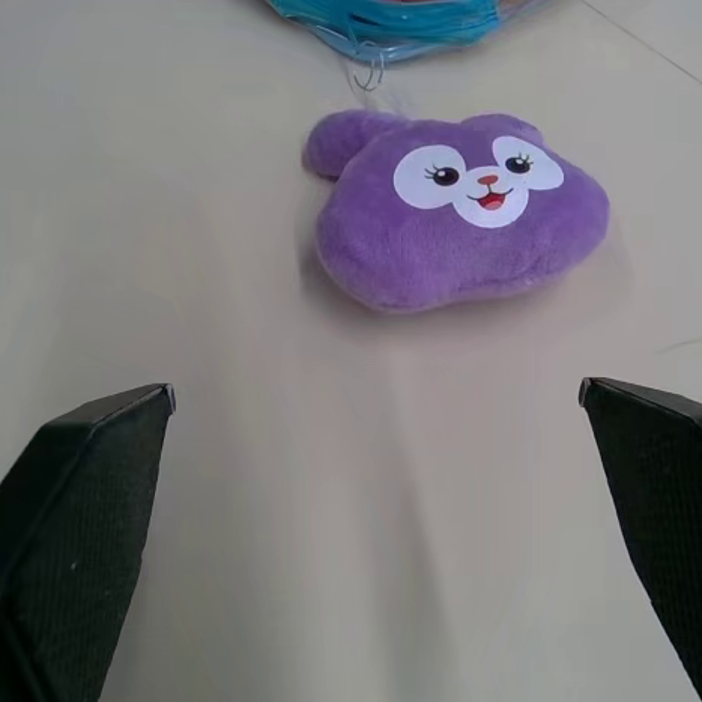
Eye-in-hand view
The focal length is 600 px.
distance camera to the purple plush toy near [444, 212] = 19.2 cm.
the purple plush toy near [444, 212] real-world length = 9.9 cm.
